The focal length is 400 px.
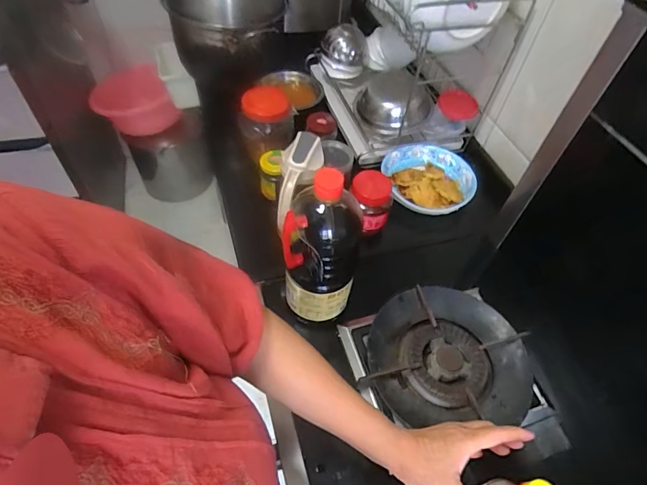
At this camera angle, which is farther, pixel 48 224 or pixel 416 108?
pixel 416 108

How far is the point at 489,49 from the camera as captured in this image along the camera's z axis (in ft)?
2.504

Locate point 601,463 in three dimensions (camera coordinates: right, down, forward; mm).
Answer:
(443, 353, 644)

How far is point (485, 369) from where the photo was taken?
1.964 ft

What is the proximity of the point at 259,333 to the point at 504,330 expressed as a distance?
1.430 feet

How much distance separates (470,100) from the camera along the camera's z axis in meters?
0.849

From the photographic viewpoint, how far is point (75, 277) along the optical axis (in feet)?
0.730

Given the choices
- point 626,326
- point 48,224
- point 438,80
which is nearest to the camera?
point 48,224

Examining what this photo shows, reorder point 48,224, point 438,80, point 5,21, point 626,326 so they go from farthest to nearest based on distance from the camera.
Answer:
point 5,21, point 438,80, point 626,326, point 48,224

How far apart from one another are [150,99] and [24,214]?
139.8cm

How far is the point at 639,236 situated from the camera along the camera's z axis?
2.053 ft

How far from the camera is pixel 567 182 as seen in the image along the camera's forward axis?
642mm

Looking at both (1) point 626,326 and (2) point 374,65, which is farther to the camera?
(2) point 374,65

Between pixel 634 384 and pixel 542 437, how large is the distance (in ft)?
0.651

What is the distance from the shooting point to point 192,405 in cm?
27.6

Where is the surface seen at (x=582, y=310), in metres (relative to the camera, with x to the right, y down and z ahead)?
(0.450, 0.117, 0.699)

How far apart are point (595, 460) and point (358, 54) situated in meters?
0.952

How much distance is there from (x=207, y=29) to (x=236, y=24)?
2.72 inches

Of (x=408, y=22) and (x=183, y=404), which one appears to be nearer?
(x=183, y=404)

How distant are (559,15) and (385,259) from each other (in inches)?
20.89

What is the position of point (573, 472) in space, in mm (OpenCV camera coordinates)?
(408, 374, 657)

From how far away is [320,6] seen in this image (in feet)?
3.754

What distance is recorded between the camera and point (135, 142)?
1.665 m
